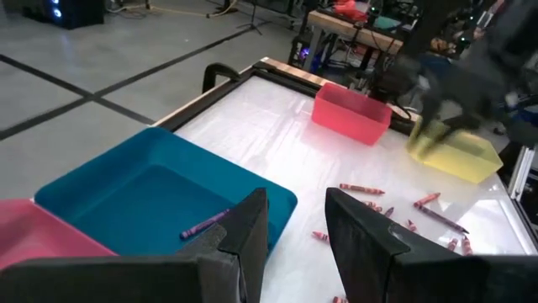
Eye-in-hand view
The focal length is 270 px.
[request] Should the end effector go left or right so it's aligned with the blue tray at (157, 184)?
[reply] Left.
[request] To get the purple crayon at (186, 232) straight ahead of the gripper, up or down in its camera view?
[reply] Down.
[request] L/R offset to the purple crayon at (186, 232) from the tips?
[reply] 12.5cm left.
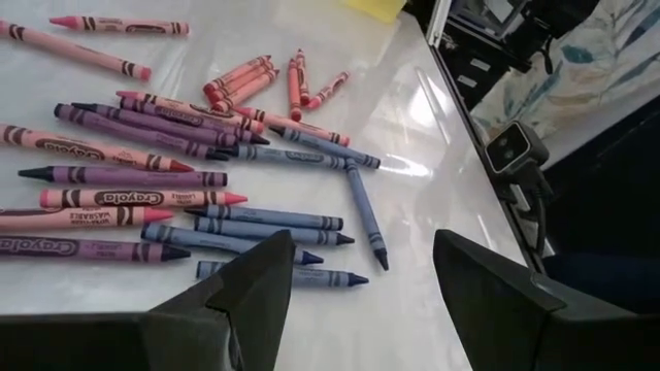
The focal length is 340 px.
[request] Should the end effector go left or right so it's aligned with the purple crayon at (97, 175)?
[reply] Left.
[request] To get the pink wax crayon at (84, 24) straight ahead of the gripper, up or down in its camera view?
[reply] Up.
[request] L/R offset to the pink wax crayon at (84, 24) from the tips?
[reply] 18.9cm left.
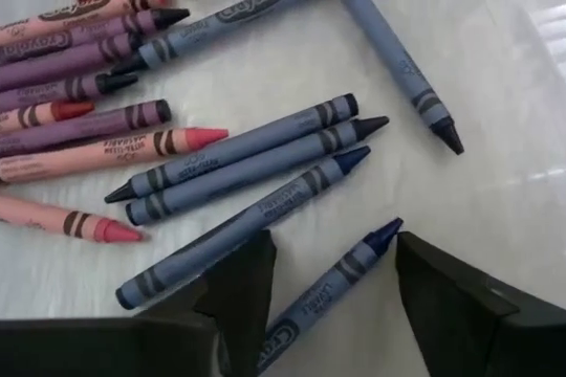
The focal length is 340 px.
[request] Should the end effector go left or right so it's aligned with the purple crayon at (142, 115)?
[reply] Left.
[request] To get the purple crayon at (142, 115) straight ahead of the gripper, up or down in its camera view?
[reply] Up.
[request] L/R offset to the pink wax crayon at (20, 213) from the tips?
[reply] 9.7cm left.
